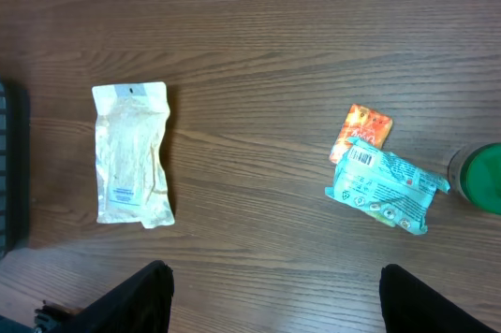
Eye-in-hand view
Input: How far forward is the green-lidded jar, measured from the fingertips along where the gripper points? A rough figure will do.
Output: 18 cm.
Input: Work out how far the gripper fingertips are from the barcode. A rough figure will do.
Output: 27 cm.
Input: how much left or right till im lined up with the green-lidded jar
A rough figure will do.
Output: Right: 19 cm.
